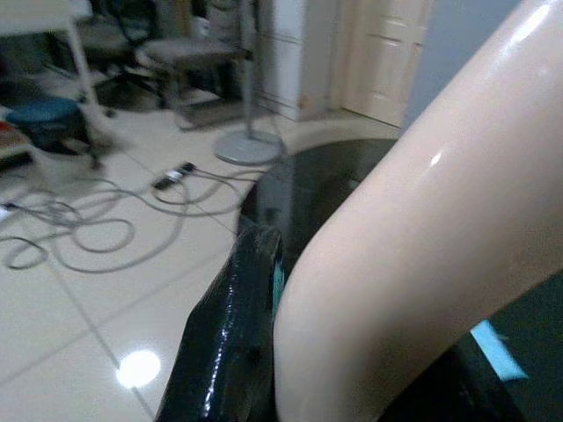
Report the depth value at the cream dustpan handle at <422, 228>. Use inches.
About 2.7 inches.
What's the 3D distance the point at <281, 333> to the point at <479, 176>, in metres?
Best guess: 0.044 metres.
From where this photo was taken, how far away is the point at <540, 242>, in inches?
I'd say 2.4 inches.
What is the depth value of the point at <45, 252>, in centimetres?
I'd estimate 110.5 centimetres.
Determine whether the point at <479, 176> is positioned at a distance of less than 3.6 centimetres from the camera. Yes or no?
No
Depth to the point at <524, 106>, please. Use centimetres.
It's roughly 5.8 centimetres from the lens.
